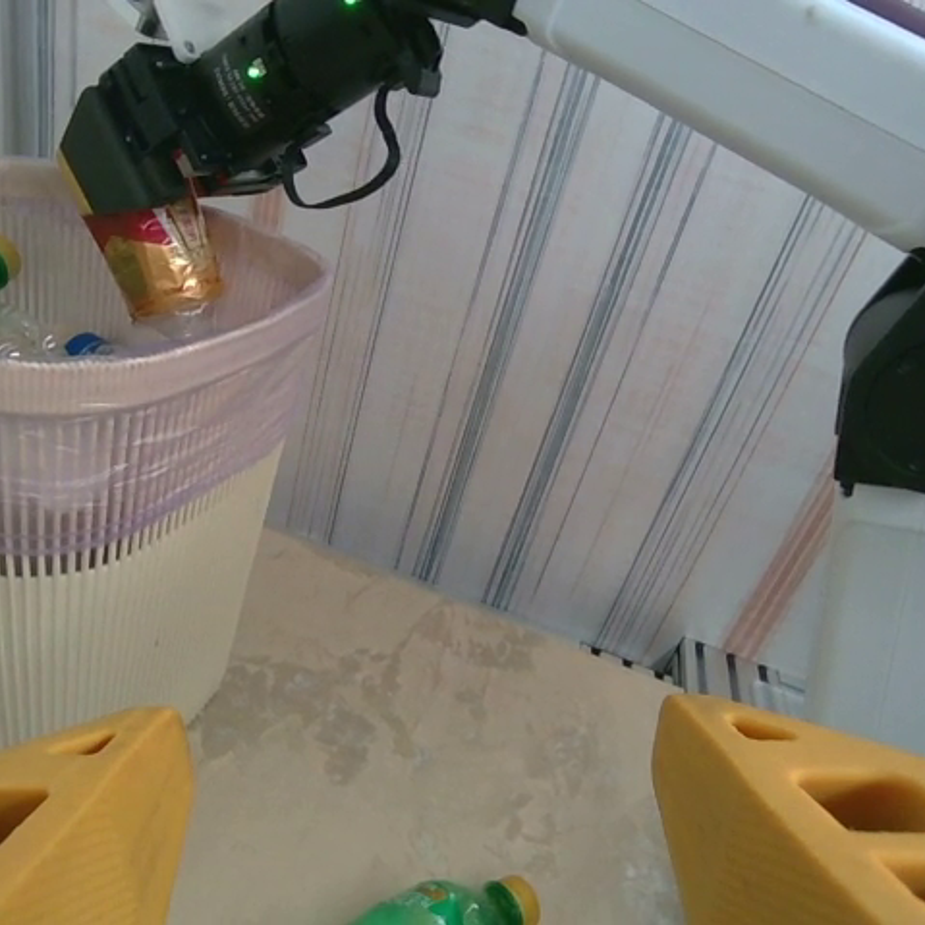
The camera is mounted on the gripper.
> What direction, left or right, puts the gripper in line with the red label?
left
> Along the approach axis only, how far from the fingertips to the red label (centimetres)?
35.4 centimetres
